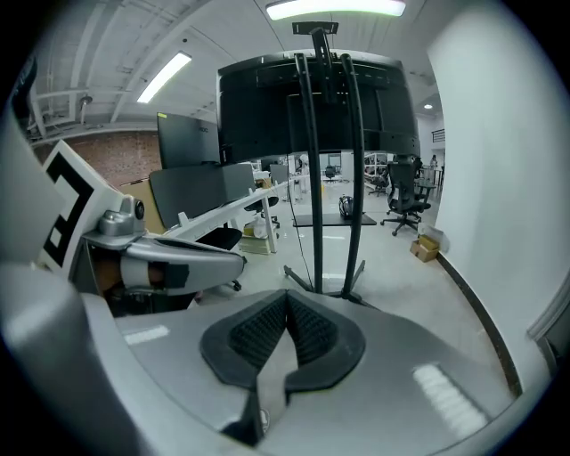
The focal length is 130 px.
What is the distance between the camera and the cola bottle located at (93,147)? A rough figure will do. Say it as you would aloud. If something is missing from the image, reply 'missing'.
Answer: missing
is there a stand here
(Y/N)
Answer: Y
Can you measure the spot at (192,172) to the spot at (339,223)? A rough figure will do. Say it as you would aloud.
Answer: Seventy-seven centimetres
